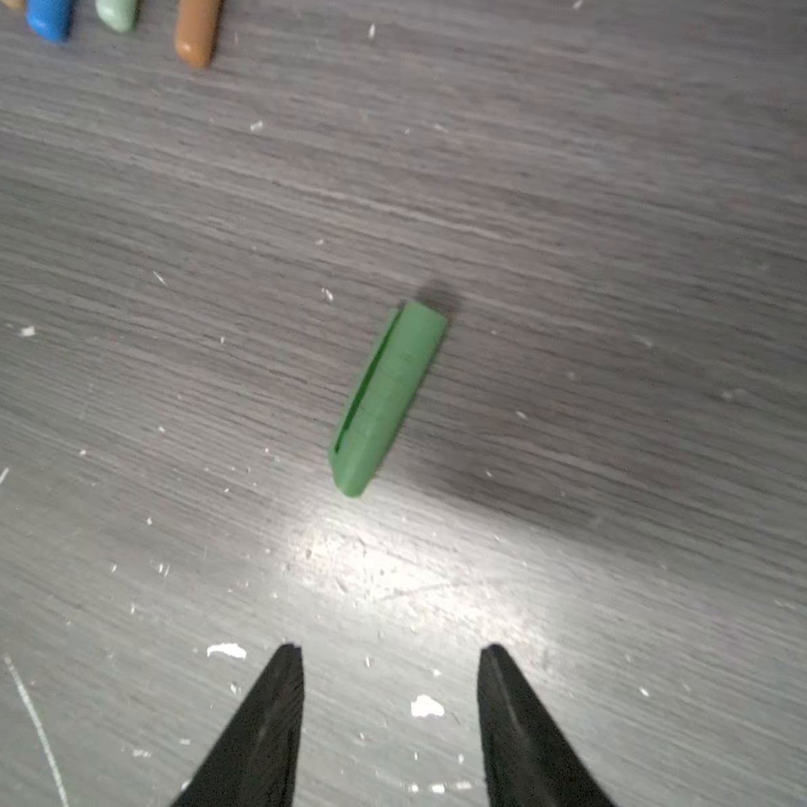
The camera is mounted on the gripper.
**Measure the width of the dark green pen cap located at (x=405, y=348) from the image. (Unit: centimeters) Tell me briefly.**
1.7 cm, roughly.

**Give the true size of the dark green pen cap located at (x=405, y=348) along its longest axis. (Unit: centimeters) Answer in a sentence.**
I'd guess 5.9 cm.

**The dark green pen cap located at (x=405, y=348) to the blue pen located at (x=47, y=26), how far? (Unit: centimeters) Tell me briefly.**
~15.3 cm

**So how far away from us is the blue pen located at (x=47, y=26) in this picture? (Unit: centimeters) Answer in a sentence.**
That's 14.6 cm.

